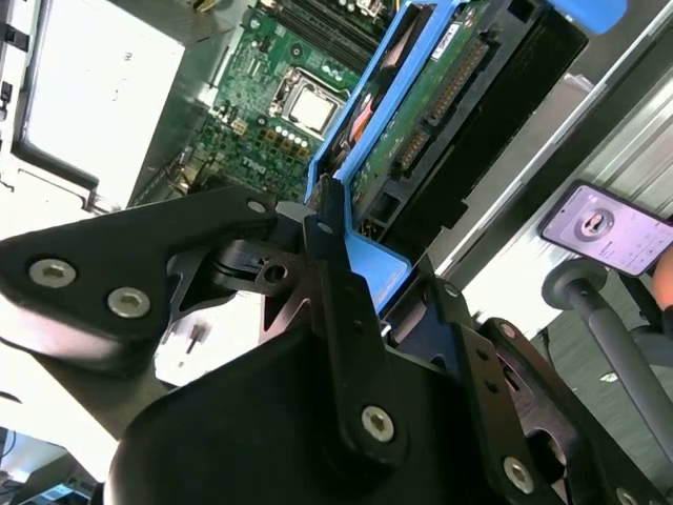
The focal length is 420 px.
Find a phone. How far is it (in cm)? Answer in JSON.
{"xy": [592, 223], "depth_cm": 48.2}
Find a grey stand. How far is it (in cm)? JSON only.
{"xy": [573, 284], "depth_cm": 52.6}
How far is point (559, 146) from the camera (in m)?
0.274
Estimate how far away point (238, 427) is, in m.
0.062
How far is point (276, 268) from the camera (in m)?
0.111
